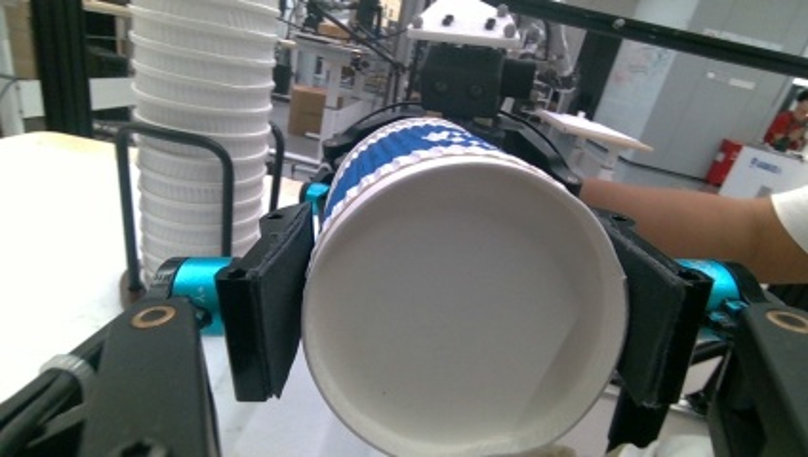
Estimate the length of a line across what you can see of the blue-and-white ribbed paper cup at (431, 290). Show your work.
Real span: about 6.2 cm
Opposite edges: (313, 259), (620, 341)
Apparent span = sqrt((620 - 313)^2 + (341 - 259)^2) = 318 px
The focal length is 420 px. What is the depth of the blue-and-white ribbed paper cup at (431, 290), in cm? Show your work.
Distance = focal length * real span / apparent span = 420 * 6.2 / 318 = 8.2 cm
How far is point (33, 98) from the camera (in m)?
1.750
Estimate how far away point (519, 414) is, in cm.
8.7
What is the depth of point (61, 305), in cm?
26.5
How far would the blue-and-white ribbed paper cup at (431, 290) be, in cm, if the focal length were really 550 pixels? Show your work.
Distance = focal length * real span / apparent span = 550 * 6.2 / 318 = 10.7 cm
